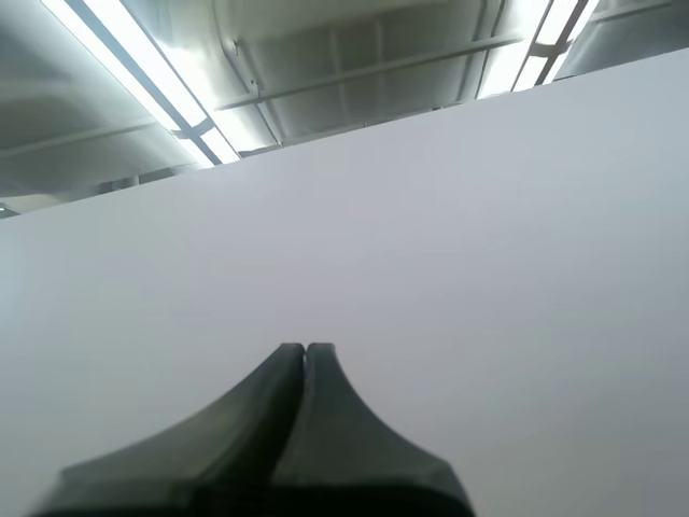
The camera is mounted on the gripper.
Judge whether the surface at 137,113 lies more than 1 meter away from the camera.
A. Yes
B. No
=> A.
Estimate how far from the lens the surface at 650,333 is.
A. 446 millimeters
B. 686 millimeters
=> A.
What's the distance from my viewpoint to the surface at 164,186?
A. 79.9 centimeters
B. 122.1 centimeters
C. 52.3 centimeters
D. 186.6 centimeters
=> C.
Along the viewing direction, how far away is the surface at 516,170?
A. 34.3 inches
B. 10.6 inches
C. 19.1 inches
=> C.
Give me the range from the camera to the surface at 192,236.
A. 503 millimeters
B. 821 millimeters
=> A.
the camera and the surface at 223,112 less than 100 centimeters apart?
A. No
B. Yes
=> A.
